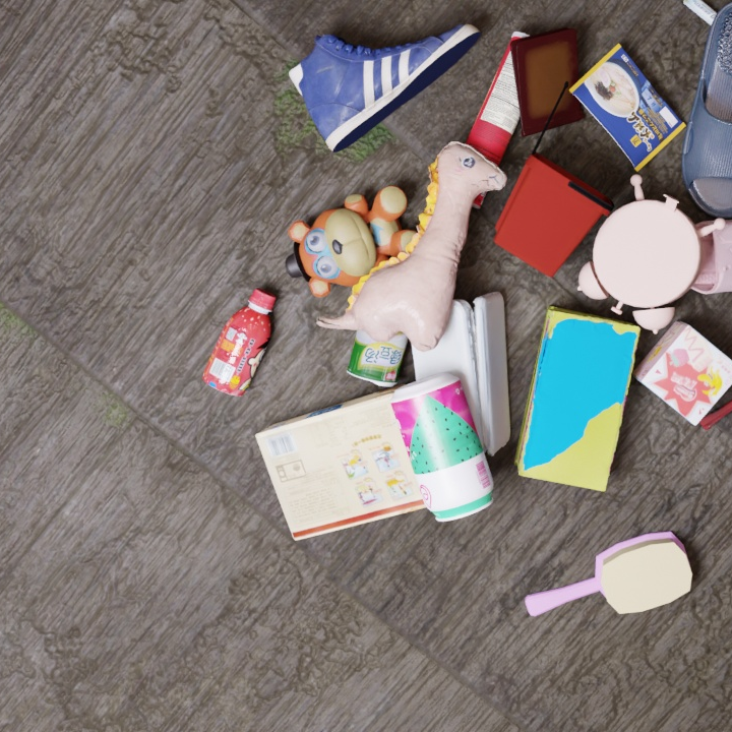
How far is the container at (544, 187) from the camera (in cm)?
113.7
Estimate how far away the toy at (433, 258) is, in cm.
112.5
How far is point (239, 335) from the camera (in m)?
1.178
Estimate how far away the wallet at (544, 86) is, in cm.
115.3
